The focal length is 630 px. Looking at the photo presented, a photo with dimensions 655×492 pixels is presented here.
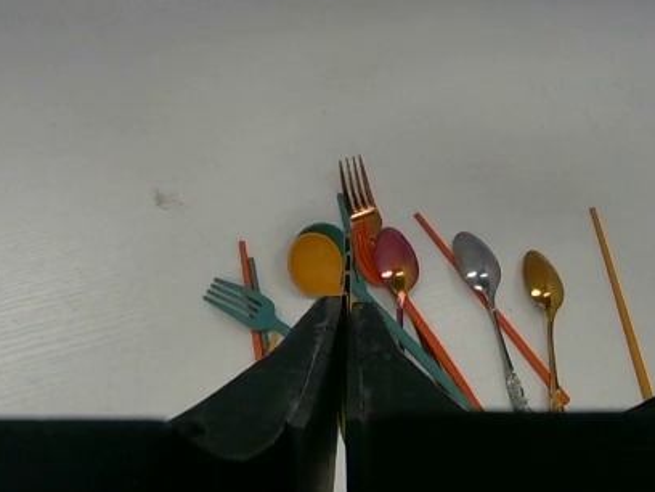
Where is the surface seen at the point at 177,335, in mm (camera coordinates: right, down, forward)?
(-97, 58, 414)

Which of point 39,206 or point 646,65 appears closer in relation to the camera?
point 39,206

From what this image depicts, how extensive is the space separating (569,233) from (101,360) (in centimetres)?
37.5

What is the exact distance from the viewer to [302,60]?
49.8cm

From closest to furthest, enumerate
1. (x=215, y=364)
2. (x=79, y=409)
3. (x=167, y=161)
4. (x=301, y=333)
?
(x=301, y=333) < (x=79, y=409) < (x=215, y=364) < (x=167, y=161)

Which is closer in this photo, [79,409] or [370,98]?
[79,409]

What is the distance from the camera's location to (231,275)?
0.434 metres

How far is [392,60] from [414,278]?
0.191 meters

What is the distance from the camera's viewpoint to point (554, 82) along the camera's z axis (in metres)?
0.564

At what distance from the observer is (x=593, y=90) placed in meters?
0.575

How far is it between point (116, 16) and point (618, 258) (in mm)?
448

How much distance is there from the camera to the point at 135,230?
0.426 meters

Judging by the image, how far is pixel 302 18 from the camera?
20.03 inches

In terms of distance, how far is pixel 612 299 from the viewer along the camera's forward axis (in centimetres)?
51.4

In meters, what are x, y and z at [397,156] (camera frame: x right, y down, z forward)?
(0.056, -0.071, 0.496)

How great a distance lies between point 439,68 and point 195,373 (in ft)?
1.048

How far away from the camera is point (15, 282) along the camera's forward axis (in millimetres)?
397

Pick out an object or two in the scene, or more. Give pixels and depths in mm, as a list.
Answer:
- table [106, 86]: 449 mm
